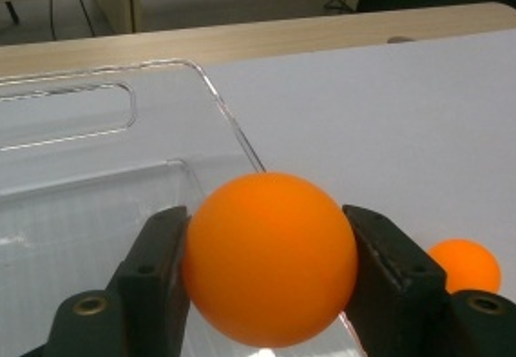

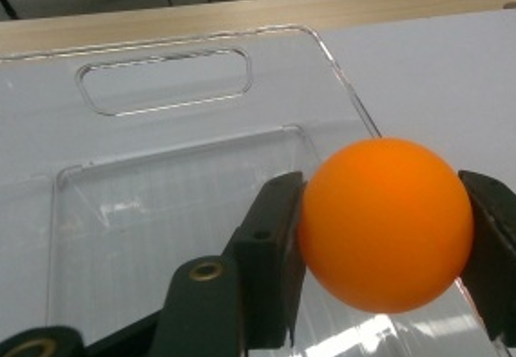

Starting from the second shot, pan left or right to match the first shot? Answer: right
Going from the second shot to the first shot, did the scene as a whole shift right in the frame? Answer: no
